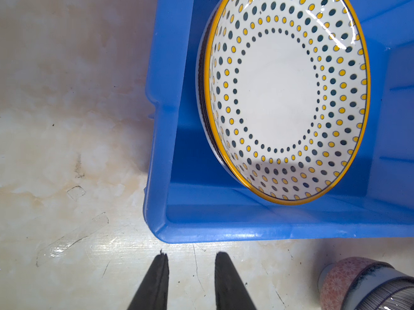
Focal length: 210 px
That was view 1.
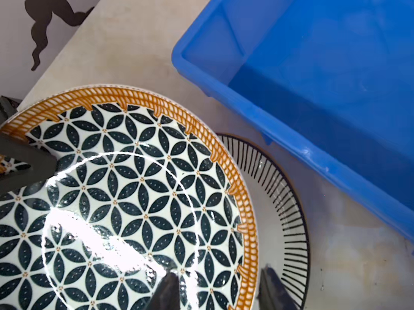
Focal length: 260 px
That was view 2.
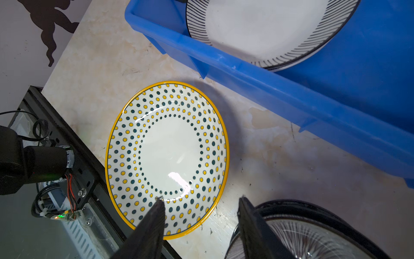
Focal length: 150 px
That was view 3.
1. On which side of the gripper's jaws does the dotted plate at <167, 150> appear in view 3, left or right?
Left
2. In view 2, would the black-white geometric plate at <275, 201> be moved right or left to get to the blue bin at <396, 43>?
Right
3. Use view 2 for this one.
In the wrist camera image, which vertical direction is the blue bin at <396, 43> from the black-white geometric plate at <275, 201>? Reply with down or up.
Up
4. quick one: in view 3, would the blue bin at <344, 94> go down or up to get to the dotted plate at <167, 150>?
Down
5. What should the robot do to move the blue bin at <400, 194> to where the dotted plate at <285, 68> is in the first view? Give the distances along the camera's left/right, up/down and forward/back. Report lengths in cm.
18.9 centimeters left, 13.8 centimeters up, 6.7 centimeters back
